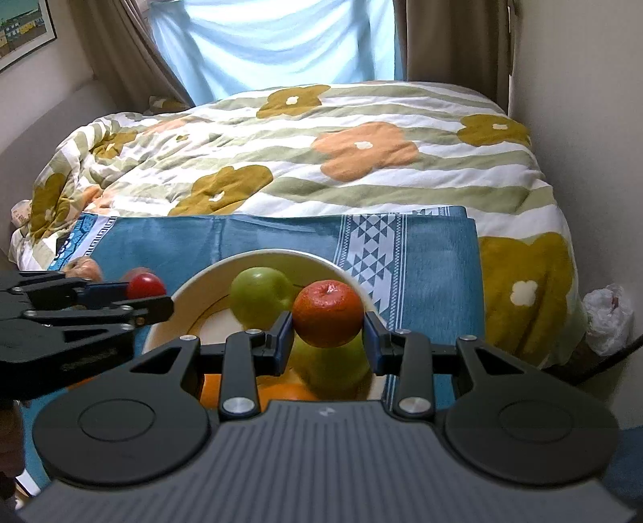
[request] Estimate how far from the lens the spot at pixel [345, 149] is. Reply in plain English.
[reply] The distance between the camera and the spot at pixel [345, 149] comes out to 75.1 centimeters.
[request] Tell me how far into the scene the spot at pixel [147, 377] sits, measured from the camera. Reply in plain English.
[reply] Relative to the camera, the spot at pixel [147, 377] sits at a depth of 6.0 centimeters.
[request] Let me know the depth of the spot at pixel [353, 10]. Reply in plain English.
[reply] In this image, the depth of the spot at pixel [353, 10] is roughly 105.5 centimeters.
[request] Camera distance of the spot at pixel [260, 198]? Reply in plain English.
[reply] The spot at pixel [260, 198] lies at roughly 67.5 centimeters from the camera.
[request] How far do you reckon the spot at pixel [260, 198] is from the spot at pixel [345, 149]? Reply in plain English.
[reply] Measured point to point, the spot at pixel [260, 198] and the spot at pixel [345, 149] are 25.8 centimeters apart.
[request] Check whether the distance from the camera to the spot at pixel [448, 483] exceeds 1 centimeter. Reply YES or NO.
[reply] YES
[request] I need to know which of the spot at pixel [306, 301] and the spot at pixel [441, 95] is farther from the camera. Reply in plain English.
[reply] Comparing the spot at pixel [306, 301] with the spot at pixel [441, 95], the object at greater depth is the spot at pixel [441, 95].
[request] need distance the spot at pixel [448, 483] to the spot at pixel [441, 95]
Reply in plain English.
[reply] The distance from the spot at pixel [448, 483] to the spot at pixel [441, 95] is 111.6 centimeters.
